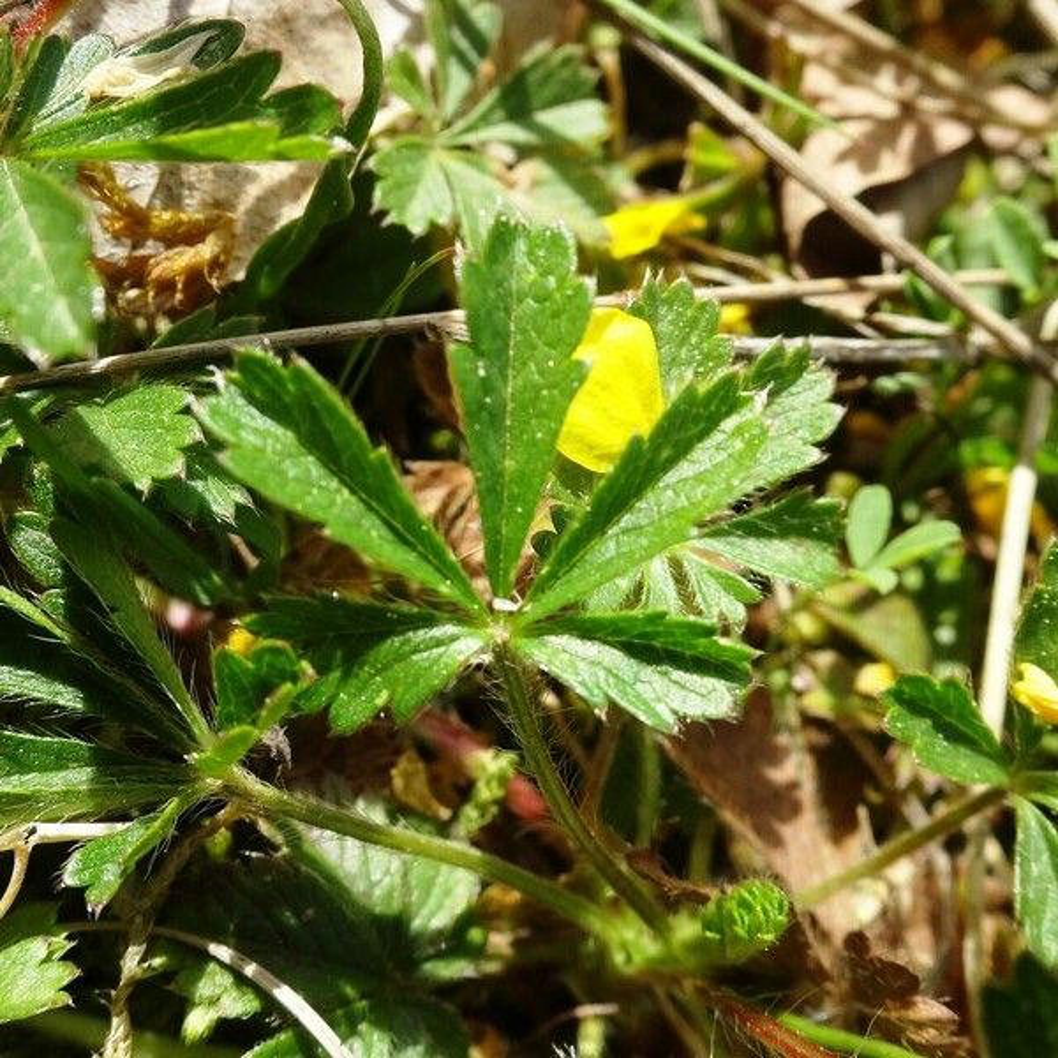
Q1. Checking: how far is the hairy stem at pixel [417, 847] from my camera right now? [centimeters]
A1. 9.5

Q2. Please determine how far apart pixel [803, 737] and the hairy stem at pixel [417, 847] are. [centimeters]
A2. 3.4

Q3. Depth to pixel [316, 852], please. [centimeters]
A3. 10.1

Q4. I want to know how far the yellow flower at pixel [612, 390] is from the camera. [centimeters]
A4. 9.8

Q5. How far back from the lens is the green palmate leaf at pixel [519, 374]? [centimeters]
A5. 8.8

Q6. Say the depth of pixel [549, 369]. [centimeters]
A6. 8.8

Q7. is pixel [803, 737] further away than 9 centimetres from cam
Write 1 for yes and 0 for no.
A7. 1

